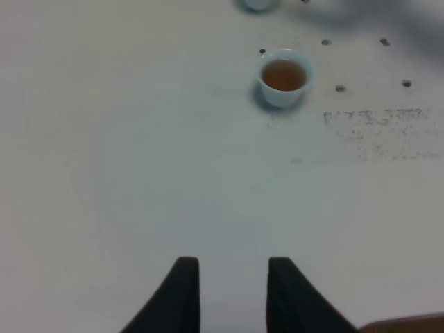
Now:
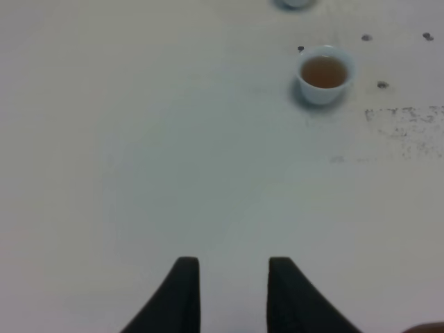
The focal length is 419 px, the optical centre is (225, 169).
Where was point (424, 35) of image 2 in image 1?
[381, 40]
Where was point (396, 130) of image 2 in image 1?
[353, 132]
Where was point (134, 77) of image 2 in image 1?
[93, 77]
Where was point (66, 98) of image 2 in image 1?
[21, 97]
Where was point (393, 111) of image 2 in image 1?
[350, 114]
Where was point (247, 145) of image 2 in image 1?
[208, 147]
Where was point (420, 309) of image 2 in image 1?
[375, 307]
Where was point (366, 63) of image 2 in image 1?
[325, 67]
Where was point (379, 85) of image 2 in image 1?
[337, 89]
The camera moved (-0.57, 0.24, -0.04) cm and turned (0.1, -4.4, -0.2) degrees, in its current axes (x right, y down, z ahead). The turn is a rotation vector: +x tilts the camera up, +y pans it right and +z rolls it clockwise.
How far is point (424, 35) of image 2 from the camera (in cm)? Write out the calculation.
Same point in image 1: (381, 40)
Lens distortion: small
Corrected for the turn = (381, 40) rotated by (-0.1, 4.4, 0.2) degrees = (419, 37)
Shift in x = 419 - 424 = -5 px, too small to triangulate
Estimated depth ≈ 46.8 cm
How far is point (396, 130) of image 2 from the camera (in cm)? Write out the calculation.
Same point in image 1: (353, 132)
Lens distortion: small
Corrected for the turn = (353, 132) rotated by (-0.1, 4.4, 0.2) degrees = (389, 132)
Shift in x = 389 - 396 = -7 px, too small to triangulate
Estimated depth ≈ 40.4 cm
